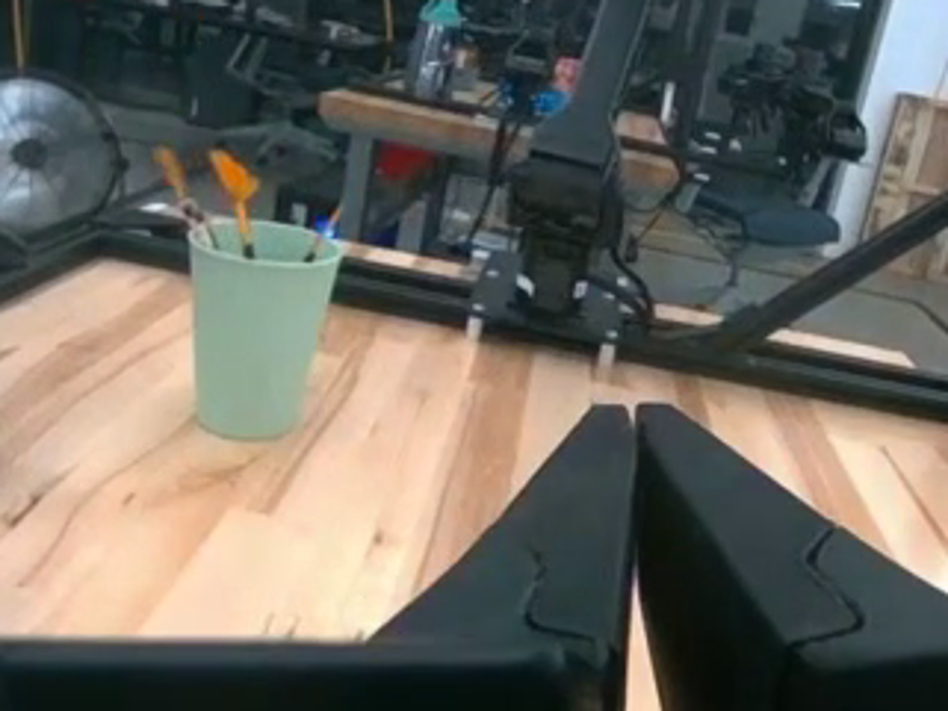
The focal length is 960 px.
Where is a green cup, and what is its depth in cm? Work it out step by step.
Pixel: (261, 296)
Edge pixels: (265, 222), (265, 438)
Span in pixels = 438 − 222 = 216 px
Physical span ≈ 12.2 cm
Distance from the camera = focal length × physical span / span in pixels = 960 × 12.2 / 216 = 54.2 cm
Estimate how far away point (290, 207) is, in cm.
254.0
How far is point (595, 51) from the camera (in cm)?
76.2
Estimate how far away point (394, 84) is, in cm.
225.8
